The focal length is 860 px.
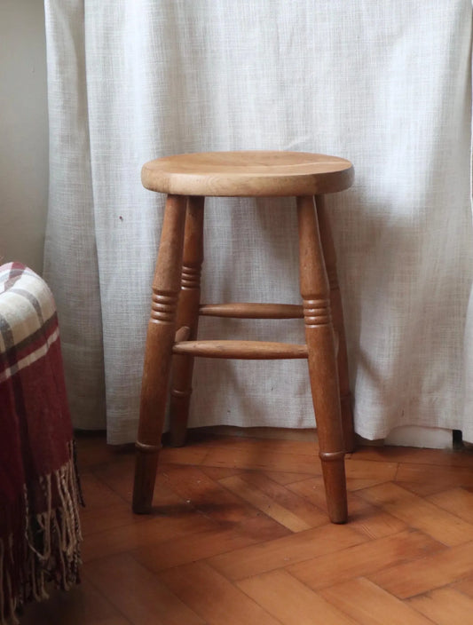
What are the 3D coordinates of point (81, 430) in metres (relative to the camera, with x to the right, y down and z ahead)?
(-0.27, 0.21, 1.51)

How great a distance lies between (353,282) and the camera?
138 centimetres

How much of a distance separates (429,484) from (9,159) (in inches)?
33.7

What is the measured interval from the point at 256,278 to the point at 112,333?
251 millimetres

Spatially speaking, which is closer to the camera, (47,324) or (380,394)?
(47,324)

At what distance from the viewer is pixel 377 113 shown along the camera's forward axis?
1.30 m

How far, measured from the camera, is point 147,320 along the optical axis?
4.53ft

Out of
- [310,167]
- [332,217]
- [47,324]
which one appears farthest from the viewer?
[332,217]

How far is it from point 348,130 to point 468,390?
17.5 inches

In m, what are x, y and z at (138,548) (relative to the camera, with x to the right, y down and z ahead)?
(-0.13, 0.31, 1.13)

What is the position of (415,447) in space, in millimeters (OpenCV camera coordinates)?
(302, 228, 1440)

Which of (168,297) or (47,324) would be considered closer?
(47,324)

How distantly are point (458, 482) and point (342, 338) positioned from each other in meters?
0.28

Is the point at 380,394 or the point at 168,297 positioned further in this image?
the point at 380,394

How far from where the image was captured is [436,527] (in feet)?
3.84

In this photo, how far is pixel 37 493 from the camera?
88 cm

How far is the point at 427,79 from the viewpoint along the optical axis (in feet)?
4.13

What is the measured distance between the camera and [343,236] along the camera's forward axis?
1362mm

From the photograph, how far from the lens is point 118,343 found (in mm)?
1379

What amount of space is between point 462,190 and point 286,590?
2.18 ft

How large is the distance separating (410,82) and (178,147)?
37cm

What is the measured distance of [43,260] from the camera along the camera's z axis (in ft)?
4.76

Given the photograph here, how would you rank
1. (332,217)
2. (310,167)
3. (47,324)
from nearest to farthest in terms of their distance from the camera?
(47,324) < (310,167) < (332,217)
